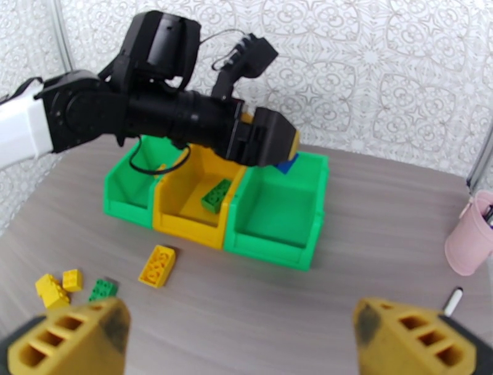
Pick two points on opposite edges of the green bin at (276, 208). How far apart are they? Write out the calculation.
Real span ≈ 12.1 cm
Edge pixels: (234, 197), (323, 215)
Span in the image = √((323 − 234)² + (215 − 197)²) = 91 px
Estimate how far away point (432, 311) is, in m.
0.064
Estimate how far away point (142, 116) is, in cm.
22.1
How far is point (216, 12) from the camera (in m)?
0.427
